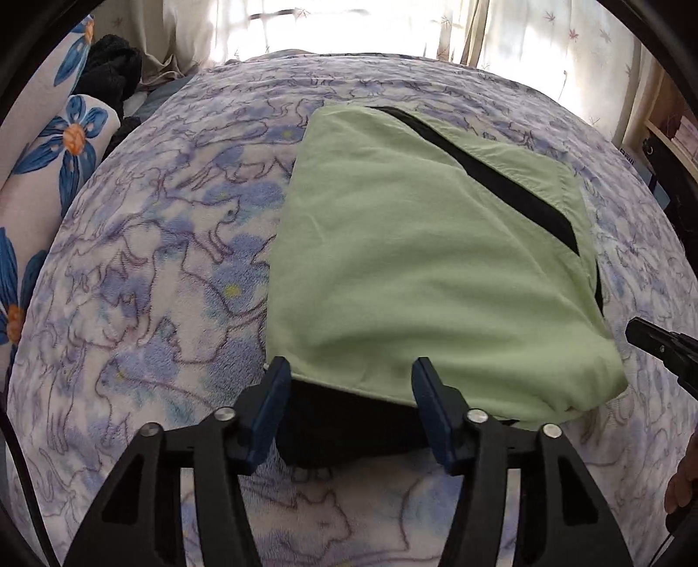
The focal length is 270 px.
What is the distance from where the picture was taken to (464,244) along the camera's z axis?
162 mm

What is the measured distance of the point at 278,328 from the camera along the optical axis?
0.483ft

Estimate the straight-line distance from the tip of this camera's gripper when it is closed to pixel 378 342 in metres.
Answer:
0.021

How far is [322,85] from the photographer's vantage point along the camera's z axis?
0.384 metres

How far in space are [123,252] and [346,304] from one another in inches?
9.46

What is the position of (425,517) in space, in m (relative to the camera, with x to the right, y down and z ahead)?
(0.049, 0.139, 0.120)

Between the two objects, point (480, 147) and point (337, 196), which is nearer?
point (337, 196)

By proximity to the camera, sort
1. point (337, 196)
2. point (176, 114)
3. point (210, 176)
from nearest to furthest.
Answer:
1. point (337, 196)
2. point (210, 176)
3. point (176, 114)

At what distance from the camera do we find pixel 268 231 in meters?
0.217

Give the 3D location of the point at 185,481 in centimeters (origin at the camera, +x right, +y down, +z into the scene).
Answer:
(-10.8, 12.3, 12.2)

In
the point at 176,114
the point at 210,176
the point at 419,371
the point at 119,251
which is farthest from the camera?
the point at 176,114

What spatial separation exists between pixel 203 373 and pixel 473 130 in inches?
17.29

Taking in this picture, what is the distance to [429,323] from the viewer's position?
0.141 metres

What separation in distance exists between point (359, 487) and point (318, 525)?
37 mm

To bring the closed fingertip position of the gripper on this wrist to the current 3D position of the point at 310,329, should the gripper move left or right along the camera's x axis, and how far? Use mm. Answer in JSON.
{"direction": "left", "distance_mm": 20}

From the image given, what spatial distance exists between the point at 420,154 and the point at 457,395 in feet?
0.659

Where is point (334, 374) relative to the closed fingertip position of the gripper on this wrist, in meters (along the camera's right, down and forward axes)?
(-0.006, 0.005, 0.004)

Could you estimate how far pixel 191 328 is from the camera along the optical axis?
6.89 inches

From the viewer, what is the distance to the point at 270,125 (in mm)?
293

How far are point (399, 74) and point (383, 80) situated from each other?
87mm

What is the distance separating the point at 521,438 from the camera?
6.4cm

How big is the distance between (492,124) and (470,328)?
0.396 meters

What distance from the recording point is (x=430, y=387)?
0.303 feet

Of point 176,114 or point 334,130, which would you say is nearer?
point 334,130

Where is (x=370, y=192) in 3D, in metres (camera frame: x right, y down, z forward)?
(0.016, -0.072, 0.177)

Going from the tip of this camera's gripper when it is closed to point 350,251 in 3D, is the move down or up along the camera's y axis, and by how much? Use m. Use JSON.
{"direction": "up", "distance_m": 0.061}

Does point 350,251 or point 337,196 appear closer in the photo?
point 350,251
